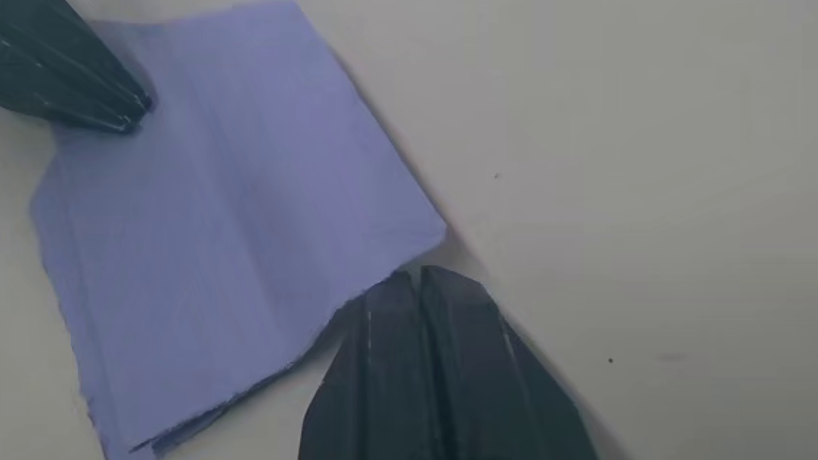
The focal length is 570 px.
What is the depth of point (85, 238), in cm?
12.5
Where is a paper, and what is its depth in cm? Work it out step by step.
Position in the image: (208, 237)
Edges: (58, 293), (351, 85)
Apparent span = √((351 - 58)² + (293 - 85)²) = 359 px
Real span ≈ 7.7 cm
Distance = focal length × real span / apparent span = 570 × 7.7 / 359 = 12.2 cm
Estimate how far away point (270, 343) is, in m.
0.10
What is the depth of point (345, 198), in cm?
10.9
